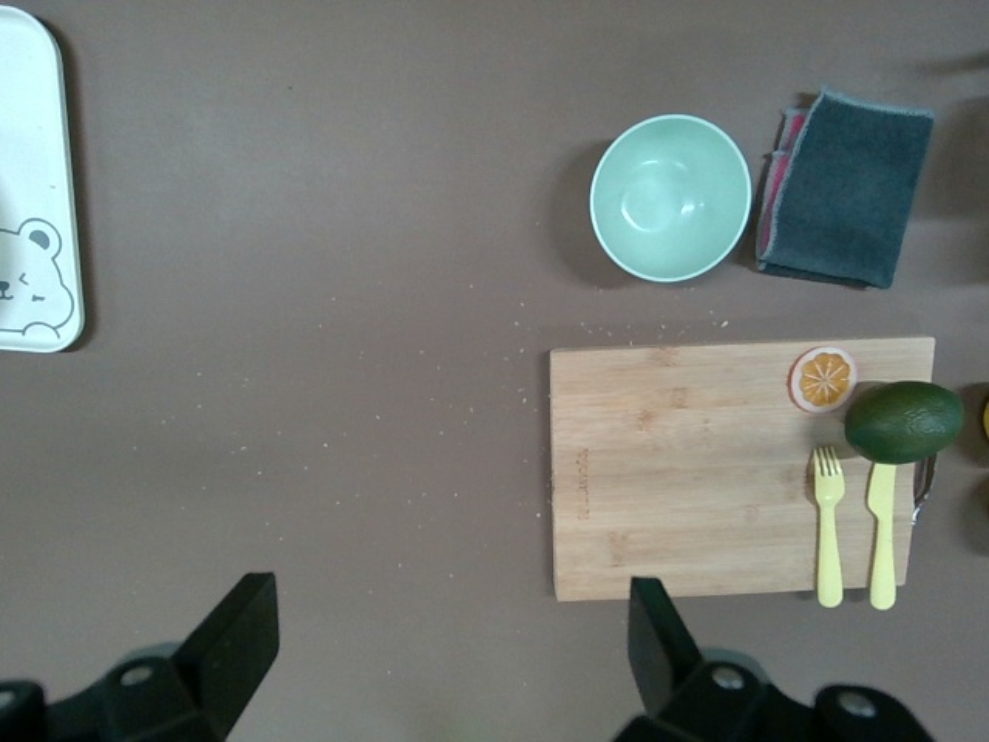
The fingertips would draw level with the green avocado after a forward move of 292 millimetres.
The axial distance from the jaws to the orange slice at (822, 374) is 343 millimetres.
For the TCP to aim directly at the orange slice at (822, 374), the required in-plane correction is 290 millimetres right and 19 millimetres up.
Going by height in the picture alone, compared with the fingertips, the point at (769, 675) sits lower.
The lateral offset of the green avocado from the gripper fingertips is 326 millimetres right.
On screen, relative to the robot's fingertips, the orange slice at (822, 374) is higher.
